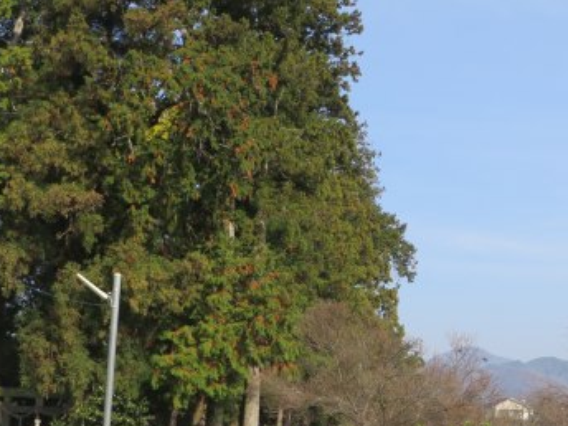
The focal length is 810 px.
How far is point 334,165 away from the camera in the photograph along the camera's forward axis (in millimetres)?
37857

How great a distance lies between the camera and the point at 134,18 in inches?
1031

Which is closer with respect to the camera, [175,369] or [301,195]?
[175,369]

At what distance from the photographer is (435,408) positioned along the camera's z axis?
863 inches

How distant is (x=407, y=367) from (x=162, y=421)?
1059 cm

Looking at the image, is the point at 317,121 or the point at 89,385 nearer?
the point at 89,385

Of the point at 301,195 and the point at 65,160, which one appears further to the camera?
the point at 301,195

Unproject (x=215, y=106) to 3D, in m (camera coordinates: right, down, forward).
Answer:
(-2.19, -3.35, 25.89)

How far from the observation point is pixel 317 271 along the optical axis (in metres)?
31.2

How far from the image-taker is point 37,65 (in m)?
27.6

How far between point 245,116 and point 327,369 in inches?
335

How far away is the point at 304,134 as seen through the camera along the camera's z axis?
31.1m

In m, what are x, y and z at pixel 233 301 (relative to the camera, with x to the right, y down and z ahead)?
(-1.60, 2.81, 25.58)

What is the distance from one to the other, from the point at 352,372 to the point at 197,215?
27.3ft

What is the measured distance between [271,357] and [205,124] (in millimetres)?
7859

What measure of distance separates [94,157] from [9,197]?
307 cm

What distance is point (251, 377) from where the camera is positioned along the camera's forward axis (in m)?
28.0

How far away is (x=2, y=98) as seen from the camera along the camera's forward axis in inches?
1030

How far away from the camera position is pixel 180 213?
2770 centimetres

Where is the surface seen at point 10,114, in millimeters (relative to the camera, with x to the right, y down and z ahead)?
(-9115, -3278, 26769)

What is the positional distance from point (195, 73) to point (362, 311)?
12.4 metres
